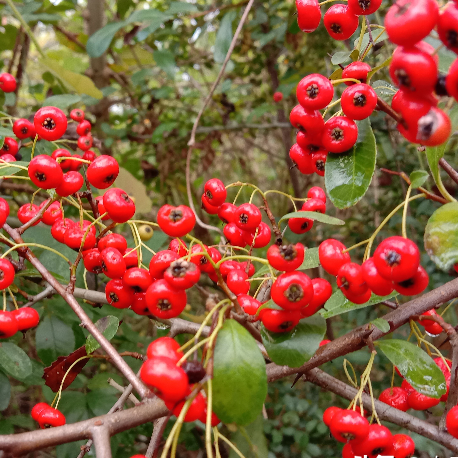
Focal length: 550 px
Question: What's the camera depth reading for the cluster of red berries seen at (336, 125)? Use centimetres. Tell me briefly.
Answer: Roughly 10.6 cm.

Question: Point (170, 298) closer than point (91, 230)? Return a boolean.
Answer: True

Question: How far from the camera would you say point (203, 370) is? Use centimetres. Answer in a sentence.
Answer: I'd estimate 7.6 cm.

Question: Tell me the distance between the cluster of red berries seen at (336, 125) and point (238, 379). Use centimetres. Tell me briefly.
Answer: Best guess: 5.5 cm.

Question: Guess how far point (238, 379) is from the lens. Use centimetres. Answer in a sentence.
Answer: That's 7.7 cm.

Question: What's the straight distance from point (91, 230) over to point (203, 370)? Use centimetres. Tell me briefly.
Answer: roughly 5.3 cm

